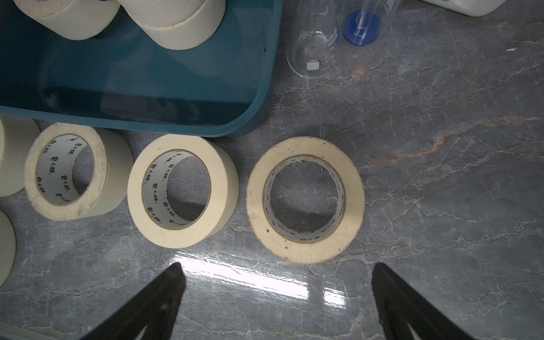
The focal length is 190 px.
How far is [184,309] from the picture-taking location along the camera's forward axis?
9.06 inches

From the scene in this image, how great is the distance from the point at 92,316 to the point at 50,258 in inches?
3.78

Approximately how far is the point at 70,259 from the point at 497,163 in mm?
524

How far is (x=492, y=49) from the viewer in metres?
0.211

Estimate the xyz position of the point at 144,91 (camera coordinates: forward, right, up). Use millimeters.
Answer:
(261, -179, 94)

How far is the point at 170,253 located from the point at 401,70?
1.131ft

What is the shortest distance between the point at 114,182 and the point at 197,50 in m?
0.187

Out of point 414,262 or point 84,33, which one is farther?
point 84,33

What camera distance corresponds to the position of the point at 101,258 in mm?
250

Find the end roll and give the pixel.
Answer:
(306, 149)

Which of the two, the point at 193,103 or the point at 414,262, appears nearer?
the point at 414,262

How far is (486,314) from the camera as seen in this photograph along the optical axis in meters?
0.190

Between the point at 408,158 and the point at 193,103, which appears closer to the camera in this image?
the point at 408,158

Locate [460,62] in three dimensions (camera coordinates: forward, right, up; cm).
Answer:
(21.4, 20.7, 10.7)

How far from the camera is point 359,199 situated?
18.1 cm

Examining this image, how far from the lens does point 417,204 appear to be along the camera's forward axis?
0.207 m

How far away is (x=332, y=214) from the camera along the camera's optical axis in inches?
8.56

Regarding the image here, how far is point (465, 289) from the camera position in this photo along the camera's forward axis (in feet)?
0.637
